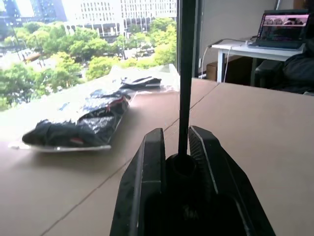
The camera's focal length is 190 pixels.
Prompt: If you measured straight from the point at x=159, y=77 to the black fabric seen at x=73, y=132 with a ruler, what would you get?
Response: 35.6 cm

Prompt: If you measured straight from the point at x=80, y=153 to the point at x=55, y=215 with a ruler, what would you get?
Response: 10.9 cm

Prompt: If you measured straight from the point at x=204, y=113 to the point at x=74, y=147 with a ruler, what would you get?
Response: 26.0 cm

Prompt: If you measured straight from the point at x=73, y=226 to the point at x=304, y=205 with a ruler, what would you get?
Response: 25.2 cm

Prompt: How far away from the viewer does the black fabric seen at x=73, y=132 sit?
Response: 28.0 cm

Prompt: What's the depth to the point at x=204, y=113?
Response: 41.0 cm

